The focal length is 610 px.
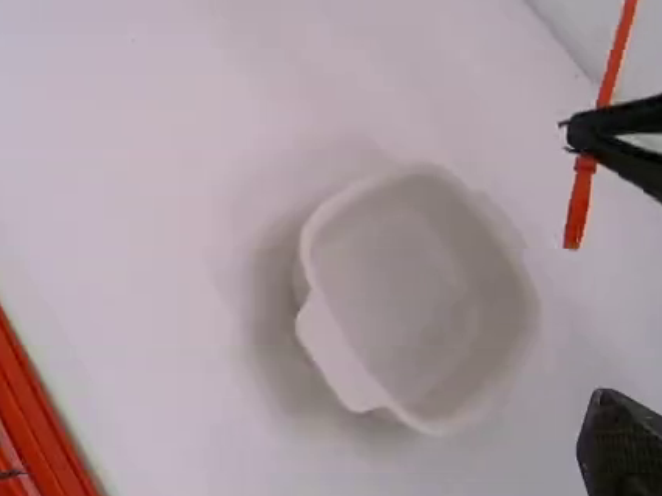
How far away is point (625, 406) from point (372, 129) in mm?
418

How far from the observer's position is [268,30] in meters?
0.470

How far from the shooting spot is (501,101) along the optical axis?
2.208 feet

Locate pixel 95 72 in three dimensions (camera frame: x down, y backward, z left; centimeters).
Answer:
(-10.4, -34.5, 14.0)

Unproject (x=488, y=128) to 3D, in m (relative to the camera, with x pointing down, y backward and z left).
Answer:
(-0.122, -0.619, -0.159)

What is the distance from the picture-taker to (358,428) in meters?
0.343

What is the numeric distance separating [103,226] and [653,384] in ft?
1.629

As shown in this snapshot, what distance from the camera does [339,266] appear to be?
0.389m

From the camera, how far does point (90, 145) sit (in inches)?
12.54

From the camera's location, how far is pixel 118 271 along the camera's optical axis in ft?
0.968

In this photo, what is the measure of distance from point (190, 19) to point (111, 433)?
29.2cm

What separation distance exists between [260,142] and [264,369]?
15.7 centimetres

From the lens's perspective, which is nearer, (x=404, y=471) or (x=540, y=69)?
(x=404, y=471)

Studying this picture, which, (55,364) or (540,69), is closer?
(55,364)

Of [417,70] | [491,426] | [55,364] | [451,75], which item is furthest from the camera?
[451,75]

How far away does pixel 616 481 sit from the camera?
91mm

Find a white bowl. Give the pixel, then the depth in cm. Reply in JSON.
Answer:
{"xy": [320, 327], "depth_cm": 30.4}

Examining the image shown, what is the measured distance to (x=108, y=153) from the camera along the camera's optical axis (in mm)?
324
